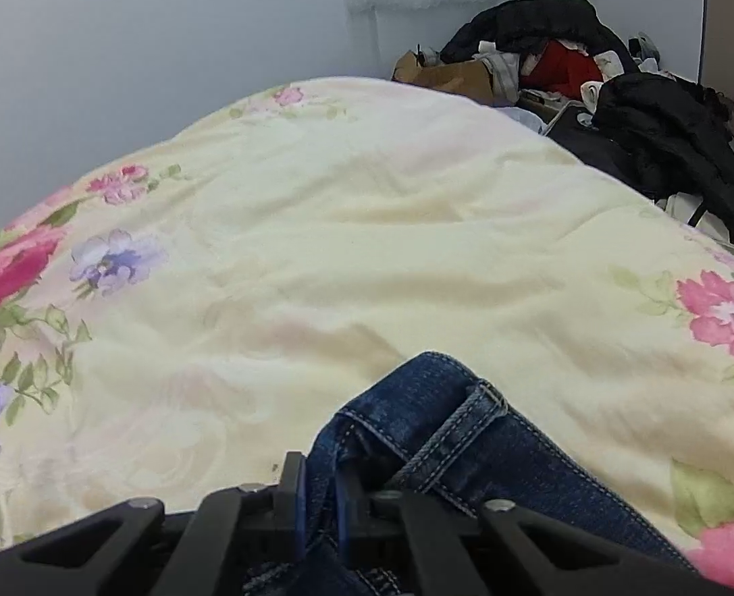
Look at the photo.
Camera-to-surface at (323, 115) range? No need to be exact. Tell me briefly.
0.51 m, roughly.
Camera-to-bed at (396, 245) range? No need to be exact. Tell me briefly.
0.35 m, roughly.
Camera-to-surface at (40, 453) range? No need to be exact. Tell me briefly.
0.27 m, roughly.
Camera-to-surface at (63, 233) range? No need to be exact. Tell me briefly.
0.44 m, roughly.
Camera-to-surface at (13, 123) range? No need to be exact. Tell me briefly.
1.19 m, roughly.
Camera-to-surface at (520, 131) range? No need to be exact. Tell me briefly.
0.46 m, roughly.
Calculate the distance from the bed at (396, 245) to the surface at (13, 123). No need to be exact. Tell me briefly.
Straight line: 1.46 m.
